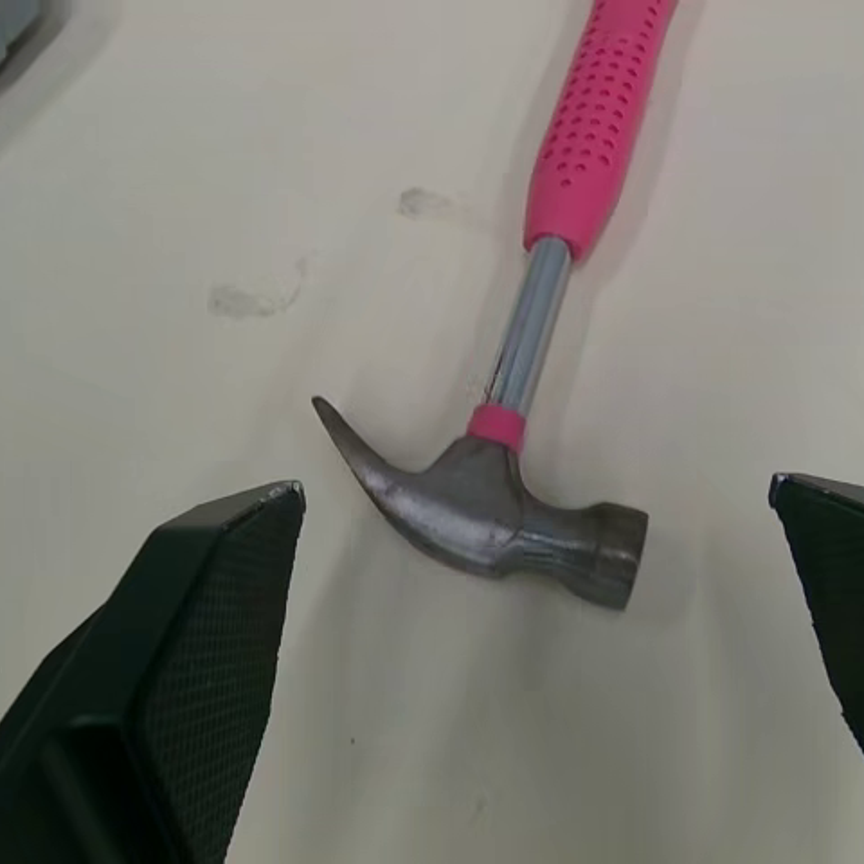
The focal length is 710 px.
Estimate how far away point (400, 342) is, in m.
0.175
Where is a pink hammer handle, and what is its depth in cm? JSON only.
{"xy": [584, 157], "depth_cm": 16.6}
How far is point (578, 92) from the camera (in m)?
0.179
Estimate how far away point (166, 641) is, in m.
0.061
